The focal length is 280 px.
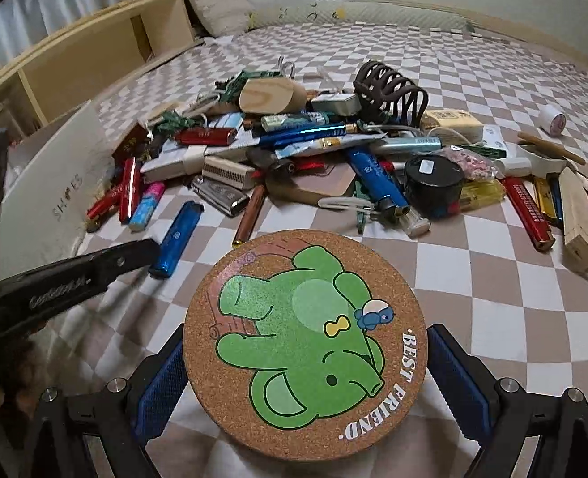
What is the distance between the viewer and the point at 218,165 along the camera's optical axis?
0.25 meters

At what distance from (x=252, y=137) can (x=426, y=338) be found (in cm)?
25.2

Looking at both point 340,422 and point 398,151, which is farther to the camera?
point 398,151

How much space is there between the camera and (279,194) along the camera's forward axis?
0.24 m

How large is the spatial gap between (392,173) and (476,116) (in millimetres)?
207

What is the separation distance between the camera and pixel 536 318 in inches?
4.74

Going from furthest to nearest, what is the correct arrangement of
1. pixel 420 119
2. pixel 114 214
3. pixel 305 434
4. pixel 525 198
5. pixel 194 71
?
pixel 194 71 > pixel 114 214 > pixel 420 119 > pixel 525 198 > pixel 305 434

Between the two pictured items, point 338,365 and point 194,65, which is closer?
point 338,365

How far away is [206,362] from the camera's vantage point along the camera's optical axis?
86mm

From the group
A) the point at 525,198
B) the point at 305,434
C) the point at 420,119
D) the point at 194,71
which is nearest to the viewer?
the point at 305,434

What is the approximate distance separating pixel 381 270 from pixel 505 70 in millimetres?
682

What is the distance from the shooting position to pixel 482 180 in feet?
0.63

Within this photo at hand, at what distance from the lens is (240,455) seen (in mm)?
107

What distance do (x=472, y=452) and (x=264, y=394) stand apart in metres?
0.11

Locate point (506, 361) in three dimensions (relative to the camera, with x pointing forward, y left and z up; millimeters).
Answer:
(111, -119, -69)

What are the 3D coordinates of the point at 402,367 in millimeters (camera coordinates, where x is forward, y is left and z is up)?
(85, -38, -45)

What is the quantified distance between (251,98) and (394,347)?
303 millimetres

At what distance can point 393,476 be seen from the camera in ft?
0.29

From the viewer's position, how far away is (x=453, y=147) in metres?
0.20

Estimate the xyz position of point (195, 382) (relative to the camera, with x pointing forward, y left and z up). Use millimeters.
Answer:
(82, 35, -49)

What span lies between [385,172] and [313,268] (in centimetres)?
13.5

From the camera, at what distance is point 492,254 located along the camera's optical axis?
16.0cm

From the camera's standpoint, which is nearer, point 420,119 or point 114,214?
point 420,119
